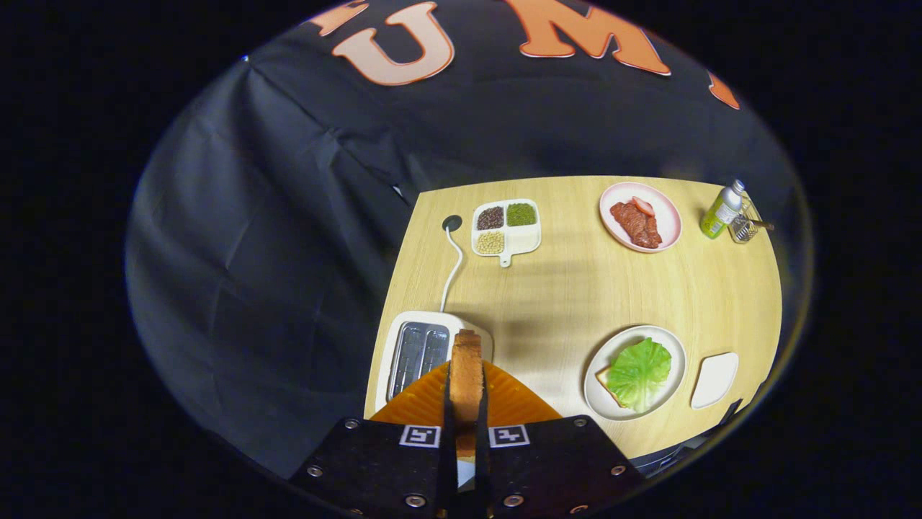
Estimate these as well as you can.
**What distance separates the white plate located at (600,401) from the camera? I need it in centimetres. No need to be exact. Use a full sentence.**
Seen from the camera, the white plate located at (600,401) lies at a depth of 29 cm.

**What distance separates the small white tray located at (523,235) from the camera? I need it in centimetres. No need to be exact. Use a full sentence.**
Seen from the camera, the small white tray located at (523,235) lies at a depth of 49 cm.

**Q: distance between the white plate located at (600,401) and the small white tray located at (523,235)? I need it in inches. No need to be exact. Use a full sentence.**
The estimated distance from the small white tray located at (523,235) to the white plate located at (600,401) is 16 in.

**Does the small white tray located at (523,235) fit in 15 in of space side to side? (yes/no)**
Yes

